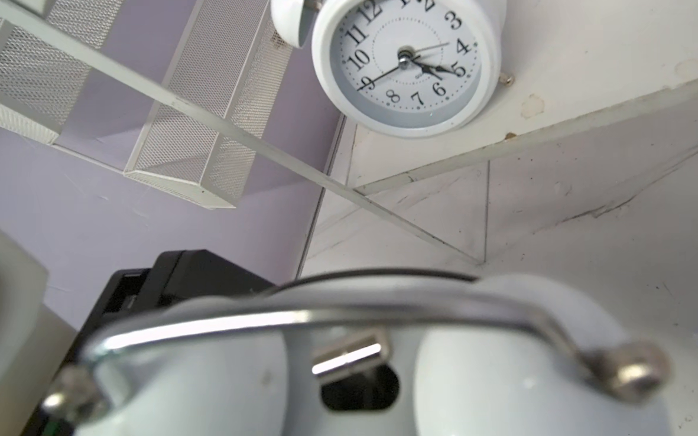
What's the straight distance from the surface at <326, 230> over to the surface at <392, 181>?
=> approx 335 mm
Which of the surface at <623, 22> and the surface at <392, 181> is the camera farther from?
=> Probably the surface at <392, 181>.
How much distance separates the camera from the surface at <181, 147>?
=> It's about 529 mm away.
